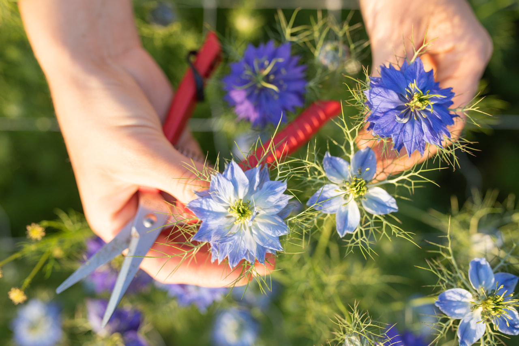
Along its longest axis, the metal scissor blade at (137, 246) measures 7.4 cm.
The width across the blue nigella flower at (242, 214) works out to 4.3 cm.
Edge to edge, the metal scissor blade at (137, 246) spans 1.0 cm.
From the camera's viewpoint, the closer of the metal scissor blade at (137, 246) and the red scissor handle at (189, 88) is the metal scissor blade.
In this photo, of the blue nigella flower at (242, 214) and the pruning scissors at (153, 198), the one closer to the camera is the blue nigella flower.
